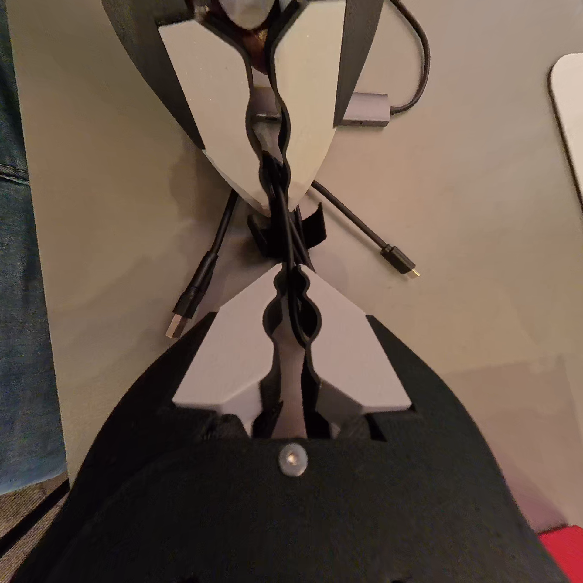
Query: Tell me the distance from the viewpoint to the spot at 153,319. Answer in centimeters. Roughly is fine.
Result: 15
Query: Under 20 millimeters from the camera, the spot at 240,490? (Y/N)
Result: N
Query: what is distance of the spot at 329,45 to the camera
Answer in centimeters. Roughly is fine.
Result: 9
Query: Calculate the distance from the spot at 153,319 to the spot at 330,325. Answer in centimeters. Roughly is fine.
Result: 12
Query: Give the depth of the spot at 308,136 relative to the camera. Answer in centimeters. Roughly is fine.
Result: 12
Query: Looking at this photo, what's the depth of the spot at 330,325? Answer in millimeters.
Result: 90
